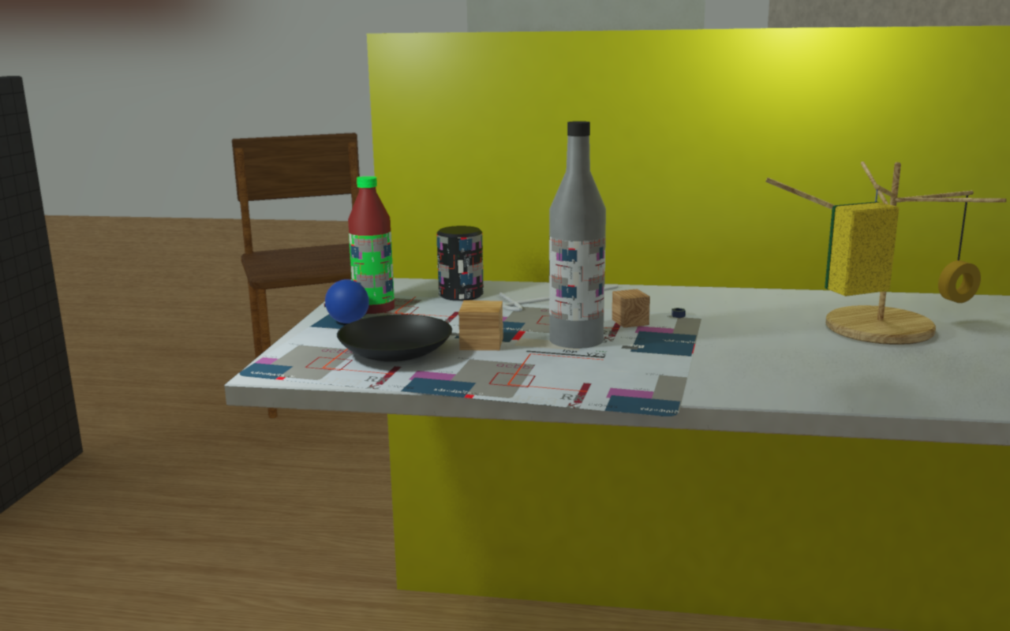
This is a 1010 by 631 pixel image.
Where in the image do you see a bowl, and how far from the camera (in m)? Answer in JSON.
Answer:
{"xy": [394, 336], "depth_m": 1.304}

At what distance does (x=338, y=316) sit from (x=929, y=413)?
0.80 metres

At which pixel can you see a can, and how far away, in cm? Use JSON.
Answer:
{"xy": [460, 263], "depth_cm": 147.0}

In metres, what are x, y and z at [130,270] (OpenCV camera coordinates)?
(-1.960, -0.233, 4.843)

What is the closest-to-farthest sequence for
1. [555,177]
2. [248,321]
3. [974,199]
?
[974,199], [555,177], [248,321]

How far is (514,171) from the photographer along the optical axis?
5.717 feet

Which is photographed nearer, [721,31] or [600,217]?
[600,217]

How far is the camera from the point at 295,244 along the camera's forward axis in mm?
5400

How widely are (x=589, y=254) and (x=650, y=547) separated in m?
0.93

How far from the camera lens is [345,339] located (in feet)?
4.11

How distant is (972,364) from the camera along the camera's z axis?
118.7cm

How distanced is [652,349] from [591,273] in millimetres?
135

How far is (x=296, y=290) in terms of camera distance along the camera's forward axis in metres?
4.44

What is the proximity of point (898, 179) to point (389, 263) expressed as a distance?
29.19 inches

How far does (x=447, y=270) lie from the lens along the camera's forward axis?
1479 millimetres

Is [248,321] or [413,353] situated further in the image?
[248,321]

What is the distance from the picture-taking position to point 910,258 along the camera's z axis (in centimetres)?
167.8

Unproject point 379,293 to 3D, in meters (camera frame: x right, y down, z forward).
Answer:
(-0.193, -0.033, 1.425)

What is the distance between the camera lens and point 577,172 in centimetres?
121.6
